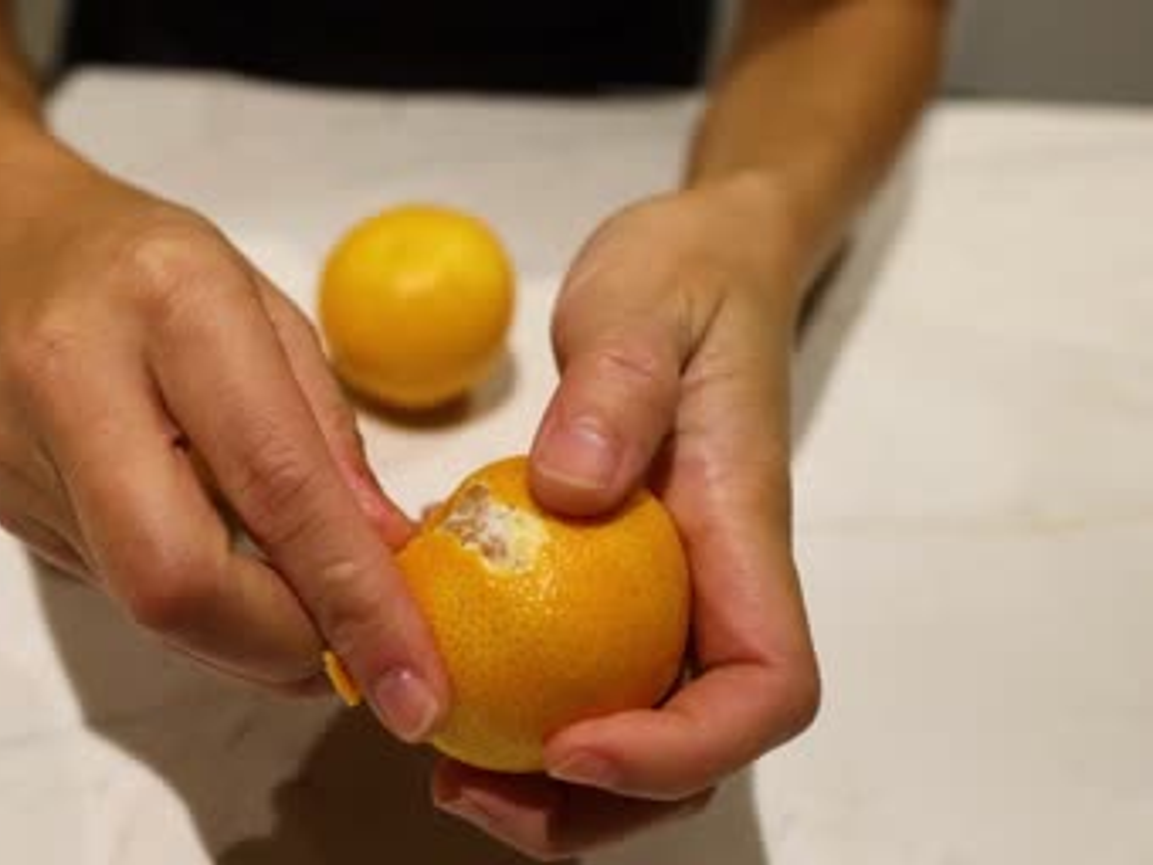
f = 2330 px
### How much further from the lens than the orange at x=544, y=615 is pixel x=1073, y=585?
Approximately 0.141 m.

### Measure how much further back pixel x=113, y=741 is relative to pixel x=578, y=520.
Something like 0.079 m.

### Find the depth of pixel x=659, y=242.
About 0.555 m.

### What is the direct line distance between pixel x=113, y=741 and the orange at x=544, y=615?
About 0.139 m, straight-line.

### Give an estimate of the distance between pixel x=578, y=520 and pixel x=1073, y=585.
It comes to 0.186 m.

